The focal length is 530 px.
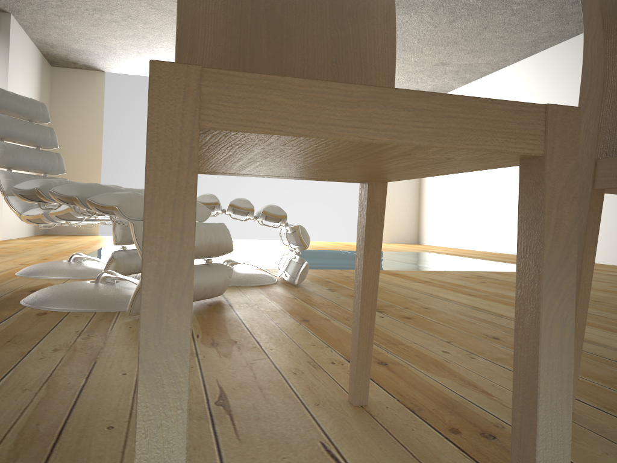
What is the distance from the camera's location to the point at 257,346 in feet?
4.38

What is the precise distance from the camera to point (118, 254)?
255 cm

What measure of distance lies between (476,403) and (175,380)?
28.2 inches

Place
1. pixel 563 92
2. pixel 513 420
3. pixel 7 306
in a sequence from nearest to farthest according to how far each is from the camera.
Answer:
1. pixel 513 420
2. pixel 7 306
3. pixel 563 92

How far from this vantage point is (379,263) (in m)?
0.91

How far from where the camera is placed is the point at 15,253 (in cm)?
403

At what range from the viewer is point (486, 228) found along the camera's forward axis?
7.33m

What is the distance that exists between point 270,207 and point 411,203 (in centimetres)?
698

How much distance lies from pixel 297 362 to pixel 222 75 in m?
0.89

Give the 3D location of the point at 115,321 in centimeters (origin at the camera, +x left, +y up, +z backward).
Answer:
(58, -32, -160)

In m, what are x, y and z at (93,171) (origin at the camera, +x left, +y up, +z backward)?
(3.20, 0.65, -7.93)

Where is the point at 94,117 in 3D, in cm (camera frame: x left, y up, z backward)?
(318, 146, -794)

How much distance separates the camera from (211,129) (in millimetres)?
428

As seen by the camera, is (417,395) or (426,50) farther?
(426,50)

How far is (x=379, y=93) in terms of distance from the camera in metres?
0.47

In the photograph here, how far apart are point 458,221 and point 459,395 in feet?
24.0

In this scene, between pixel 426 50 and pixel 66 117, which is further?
pixel 66 117

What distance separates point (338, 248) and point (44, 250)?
3468 mm

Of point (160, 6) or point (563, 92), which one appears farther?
point (563, 92)

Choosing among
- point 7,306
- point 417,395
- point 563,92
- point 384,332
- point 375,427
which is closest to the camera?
point 375,427

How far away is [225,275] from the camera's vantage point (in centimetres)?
204

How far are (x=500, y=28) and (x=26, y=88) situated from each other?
219 inches

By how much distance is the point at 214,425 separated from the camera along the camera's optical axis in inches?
32.3
